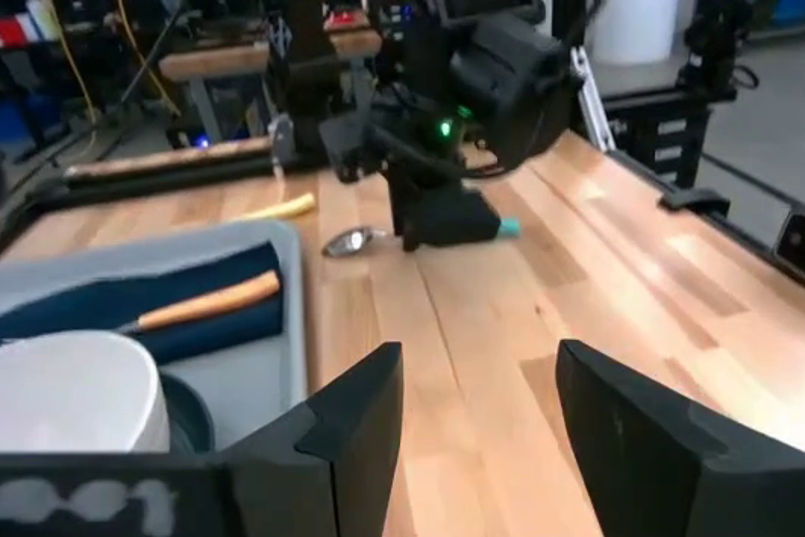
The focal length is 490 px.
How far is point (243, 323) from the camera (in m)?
0.375
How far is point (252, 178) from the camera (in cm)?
67.0
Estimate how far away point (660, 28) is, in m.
4.215
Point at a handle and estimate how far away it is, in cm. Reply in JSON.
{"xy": [243, 295], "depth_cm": 40.0}
